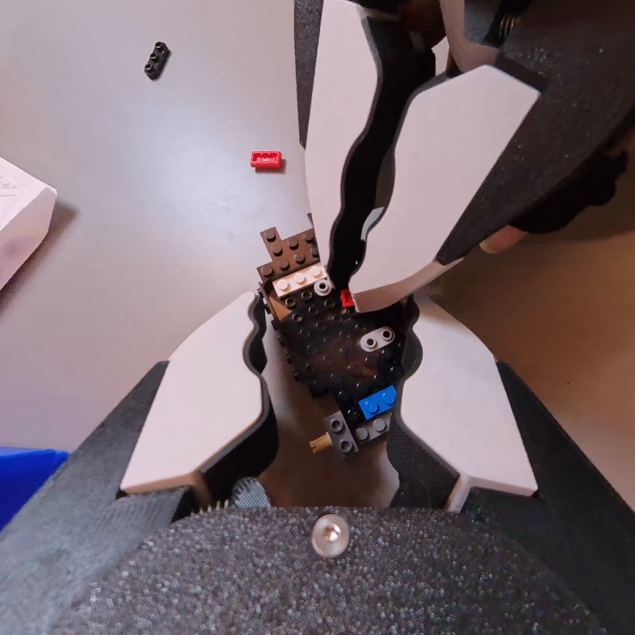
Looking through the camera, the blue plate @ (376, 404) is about 12.7 centimeters away.
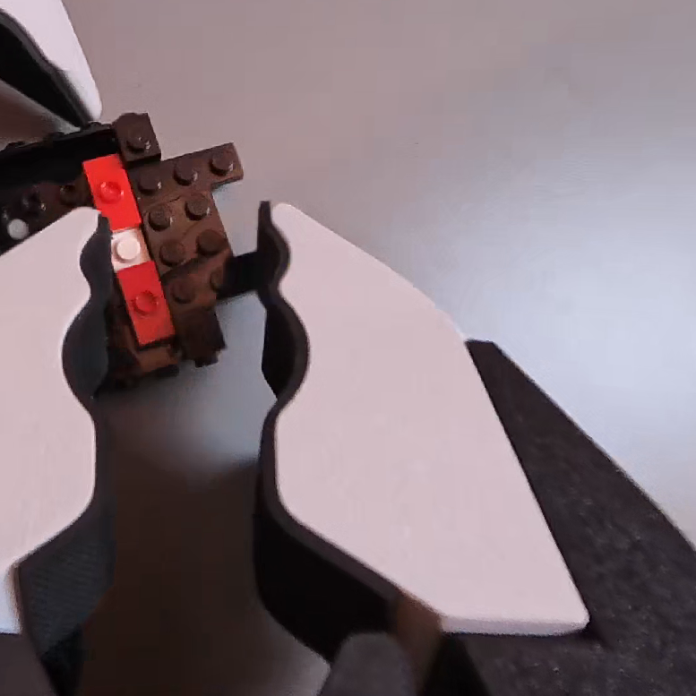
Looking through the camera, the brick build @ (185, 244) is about 14.0 centimeters away.
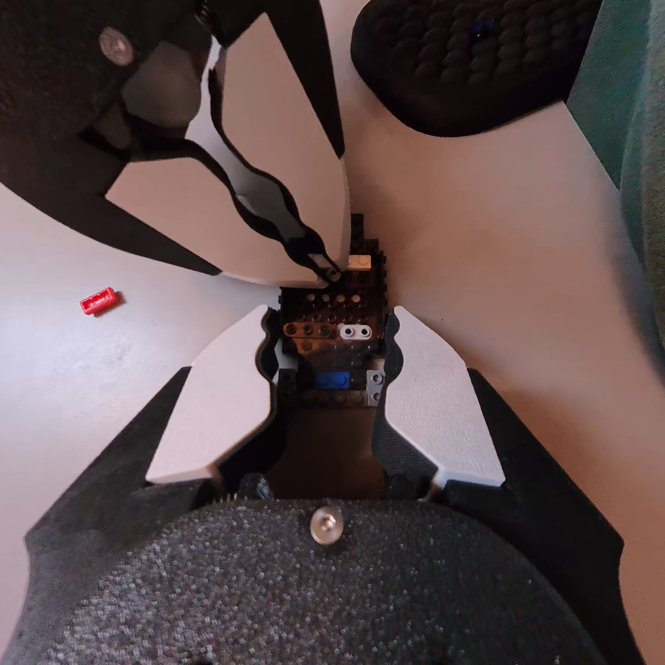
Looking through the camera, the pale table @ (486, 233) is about 16.2 centimeters away.
